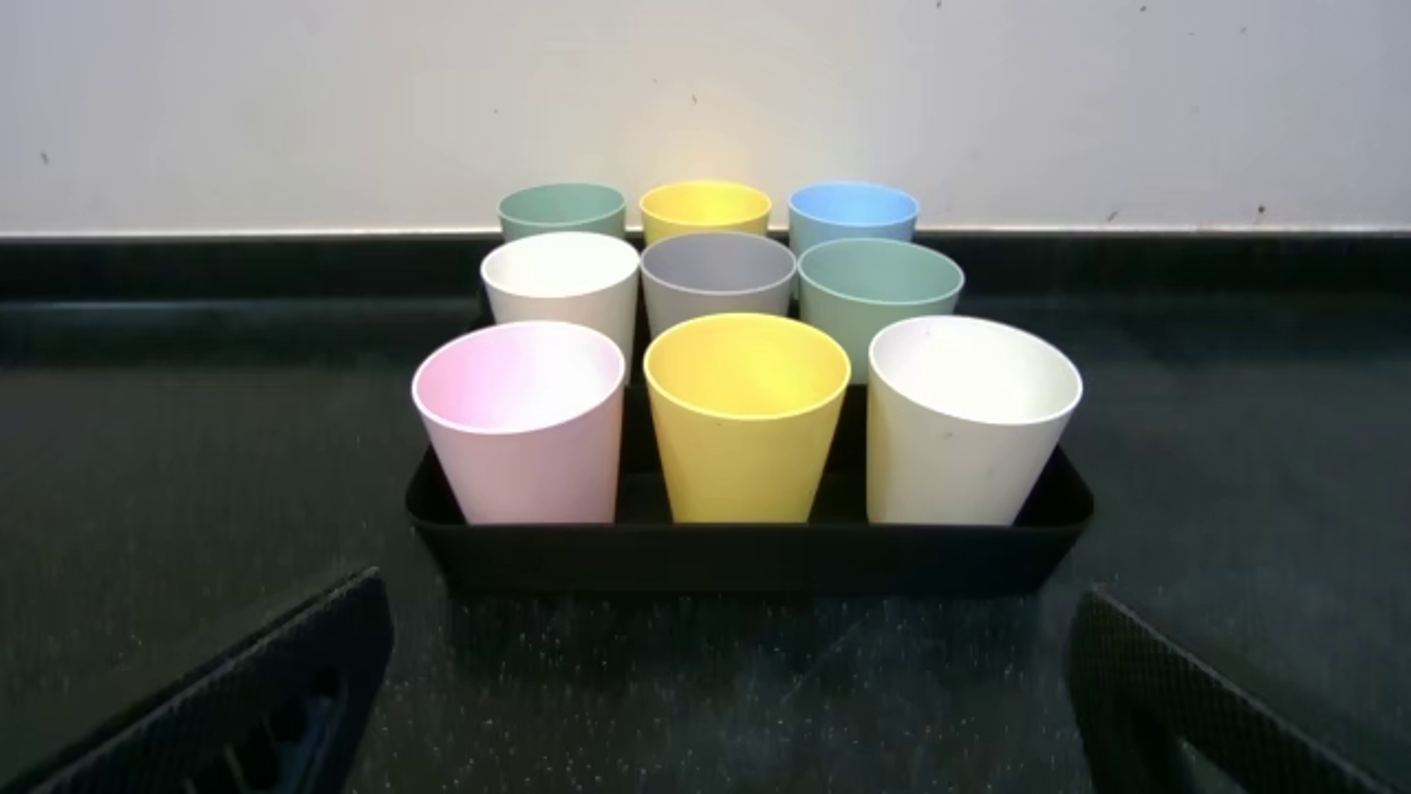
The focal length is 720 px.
> If the picture were rotated 90 degrees to the right, would the white cup seen at (977, 387) sit above or below the grey cup seen at (713, 272)?
A. below
B. above
A
> Printed on a clear overhead transparency and flipped over, which side of the yellow cup seen at (746, 371) would the pink cup seen at (516, 389) show up on, right or left?
A. right
B. left
A
> Would denying that the pink cup seen at (516, 389) is to the right of the yellow cup seen at (746, 371) be a mistake?
A. yes
B. no
B
